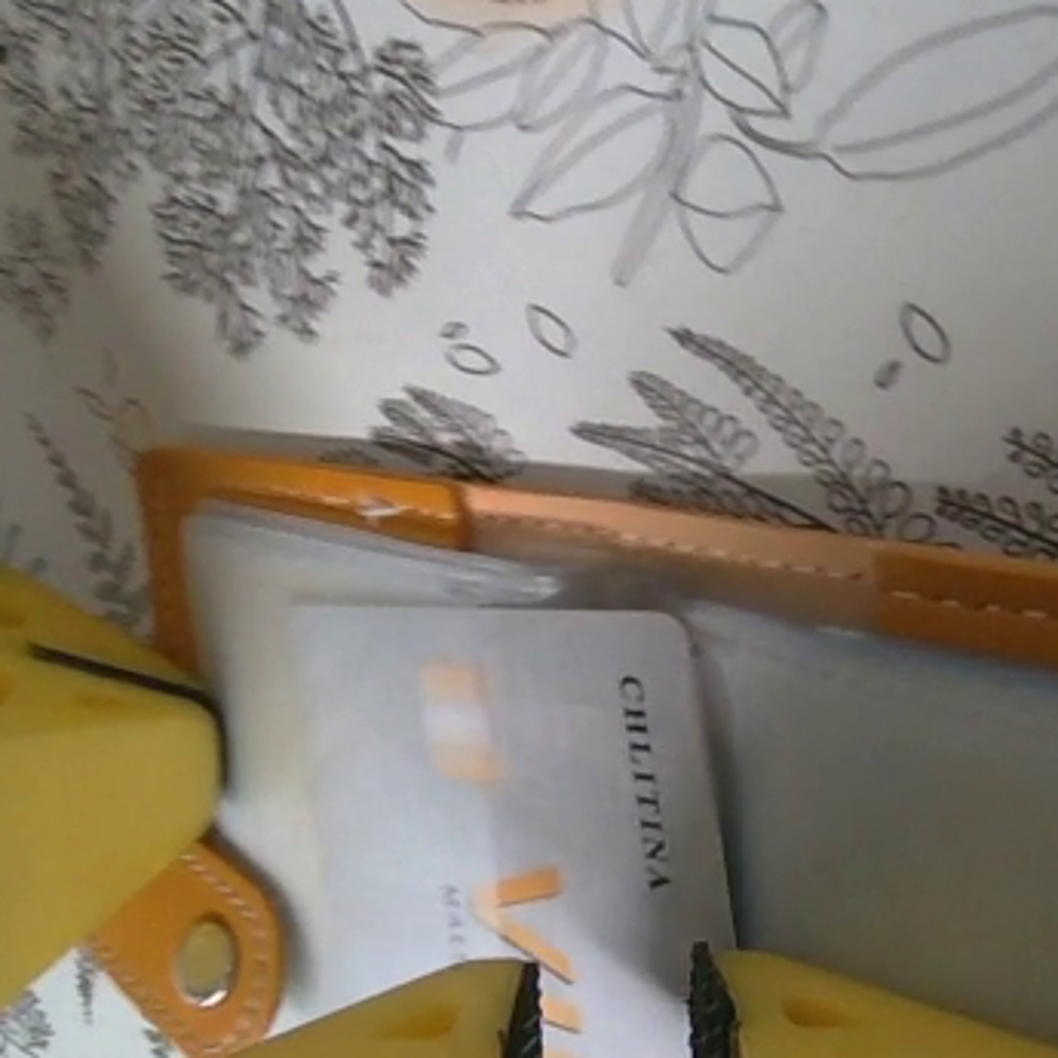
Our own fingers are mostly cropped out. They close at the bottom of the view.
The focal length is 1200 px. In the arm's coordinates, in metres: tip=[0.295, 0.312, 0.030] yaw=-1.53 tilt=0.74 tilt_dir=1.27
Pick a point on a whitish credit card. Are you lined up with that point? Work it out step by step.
Whitish credit card: at (489, 755)
Spot straight below the gripper: (680, 967)
Gap right in the image ≈ -0.021 m
Gap up in the image ≈ 0.014 m
Image right, in the arm's axes = (cos(yaw), sin(yaw)) = (cos(-1.53), sin(-1.53)) = (0.041, -0.999)
Image up, in the arm's axes = (-sin(yaw), cos(yaw)) = (0.999, 0.041)
Move = gap right · image right + gap up · image up = -0.021 · (0.041, -0.999) + 0.014 · (0.999, 0.041) = (0.013, 0.022) m
Target = tip + move = (0.295, 0.312) + (0.013, 0.022) = (0.308, 0.334) m
Distance to move = √(0.013² + 0.022²) = 0.026 m
Lined up (within 0.02 m)? 0.026 ≥ 0.02, so no
